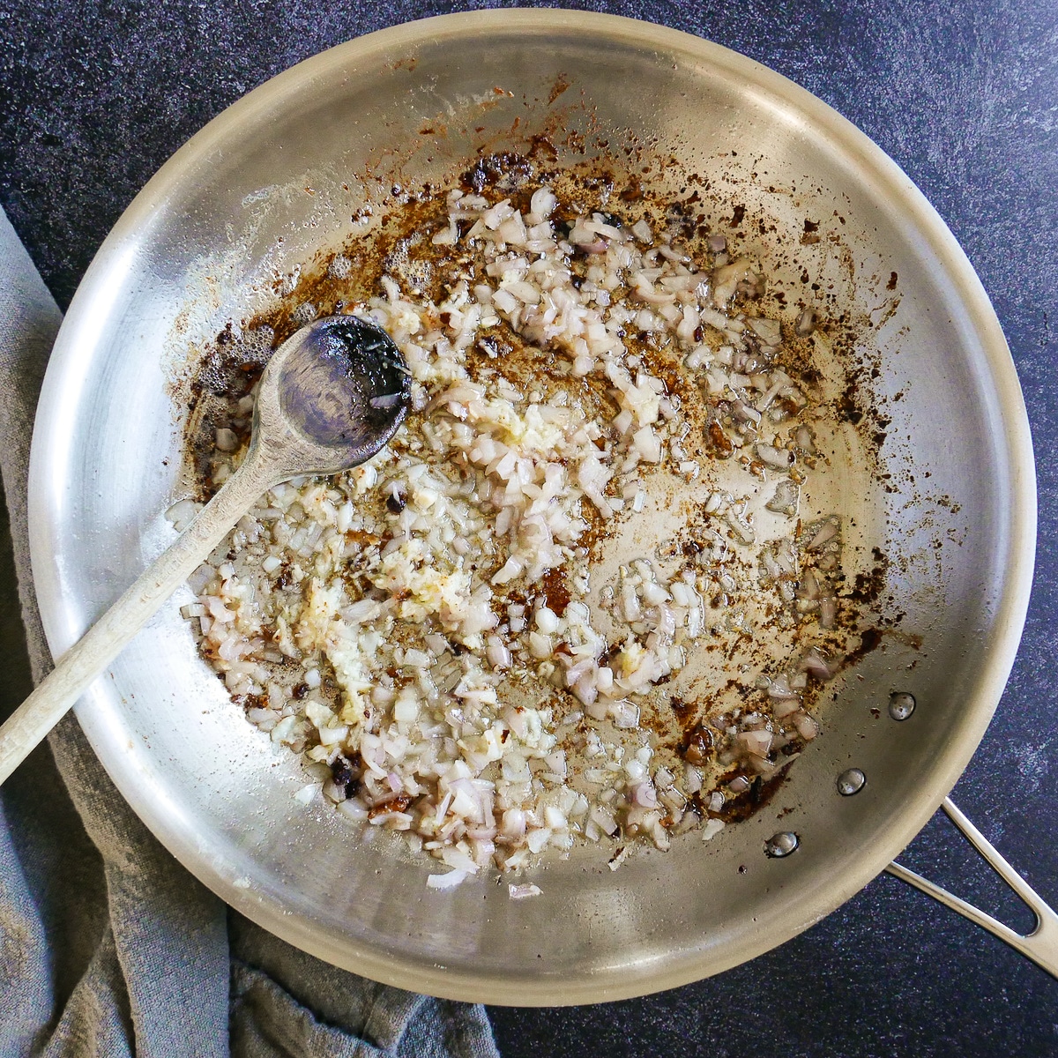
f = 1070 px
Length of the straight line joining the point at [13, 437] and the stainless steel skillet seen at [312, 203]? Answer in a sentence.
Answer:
A string stretched from the point at [13, 437] to the stainless steel skillet seen at [312, 203] would measure 12.0 cm.
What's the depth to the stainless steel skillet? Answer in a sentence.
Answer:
Judging by eye, the stainless steel skillet is 35.4 cm from the camera.
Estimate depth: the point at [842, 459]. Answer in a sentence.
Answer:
From where the picture was taken, the point at [842, 459] is about 36.9 cm away.
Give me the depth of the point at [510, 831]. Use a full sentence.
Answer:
The camera's distance to the point at [510, 831] comes out to 35.0 cm.
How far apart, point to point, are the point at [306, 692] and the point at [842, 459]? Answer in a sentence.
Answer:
The distance from the point at [306, 692] to the point at [842, 459] is 19.8 cm.
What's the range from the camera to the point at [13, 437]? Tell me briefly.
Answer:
The point at [13, 437] is at a depth of 33.2 cm.
